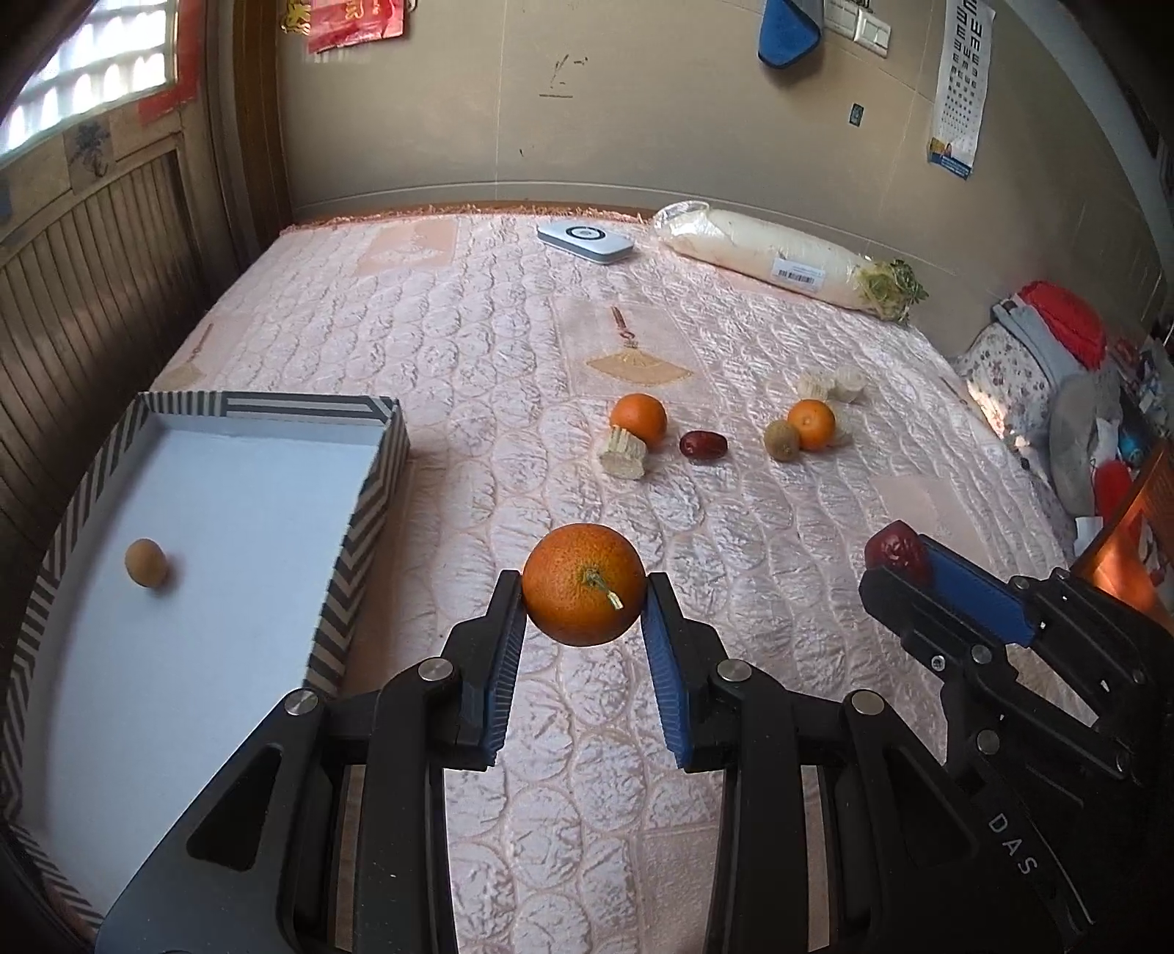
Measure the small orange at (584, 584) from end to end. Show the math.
True span ≈ 3.1 cm
Edges: (522, 584), (646, 584)
Span in pixels = 646 - 522 = 124 px
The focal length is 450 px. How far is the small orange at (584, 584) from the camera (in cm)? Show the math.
Distance from the camera = focal length × true span / span in pixels = 450 × 3.1 / 124 = 11.2 cm
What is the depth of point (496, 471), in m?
0.242
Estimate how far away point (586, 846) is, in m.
0.132
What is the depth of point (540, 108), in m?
0.539
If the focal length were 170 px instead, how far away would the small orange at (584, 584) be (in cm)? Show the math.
Distance from the camera = focal length × true span / span in pixels = 170 × 3.1 / 124 = 4.2 cm
